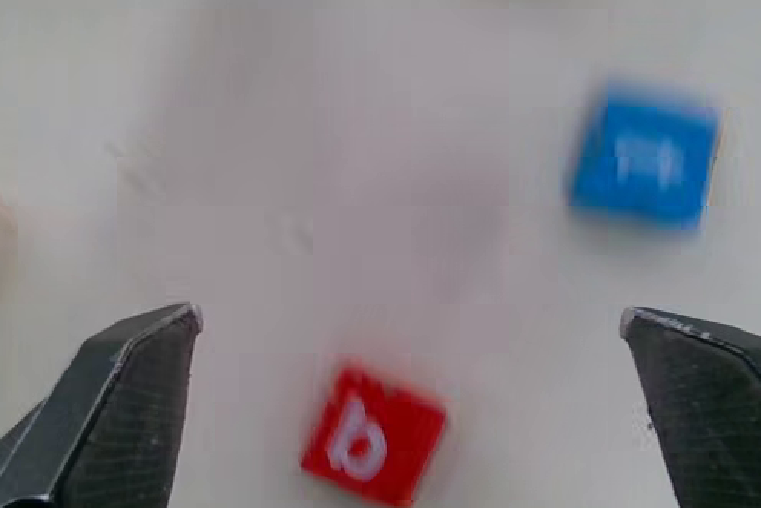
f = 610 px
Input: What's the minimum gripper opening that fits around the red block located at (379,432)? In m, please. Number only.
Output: 0.029
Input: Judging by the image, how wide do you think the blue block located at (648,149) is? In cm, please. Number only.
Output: 3.1
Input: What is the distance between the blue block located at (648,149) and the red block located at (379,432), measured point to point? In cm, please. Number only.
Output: 10.1
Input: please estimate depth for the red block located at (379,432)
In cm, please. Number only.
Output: 15.9
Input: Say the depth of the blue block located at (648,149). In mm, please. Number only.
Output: 154
